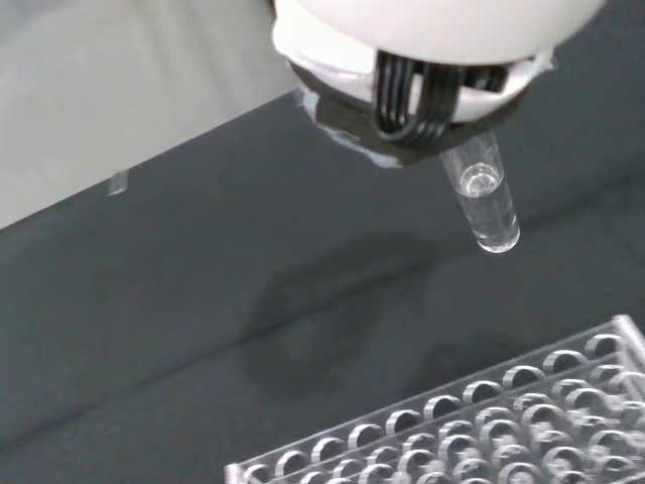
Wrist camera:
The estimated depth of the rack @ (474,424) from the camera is 36.6 cm.
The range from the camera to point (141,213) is 70.5 cm.
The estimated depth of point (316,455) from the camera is 37.4 cm.
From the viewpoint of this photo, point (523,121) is 56.7 cm away.
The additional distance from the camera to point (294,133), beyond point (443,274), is 19.6 cm.
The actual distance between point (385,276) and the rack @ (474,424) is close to 17.3 cm.
